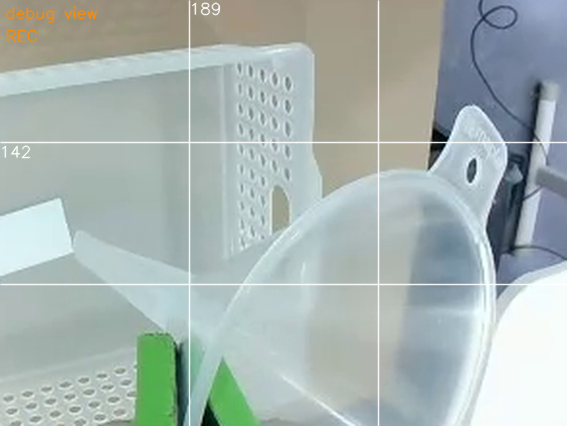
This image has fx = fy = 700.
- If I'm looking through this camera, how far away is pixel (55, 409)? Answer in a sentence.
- I'd say 15.0 in.
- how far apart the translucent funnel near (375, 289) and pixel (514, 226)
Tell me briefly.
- Close to 72.2 in.
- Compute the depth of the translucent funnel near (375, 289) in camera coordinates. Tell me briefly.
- Approximately 7.4 in.
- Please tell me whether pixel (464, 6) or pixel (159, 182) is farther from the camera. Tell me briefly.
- Pixel (464, 6), I'd say.
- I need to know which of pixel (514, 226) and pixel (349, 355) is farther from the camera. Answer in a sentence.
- My answer is pixel (514, 226).
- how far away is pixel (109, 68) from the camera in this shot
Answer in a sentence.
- Pixel (109, 68) sits about 11.4 in away.
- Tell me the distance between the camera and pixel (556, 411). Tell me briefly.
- About 29.1 in.
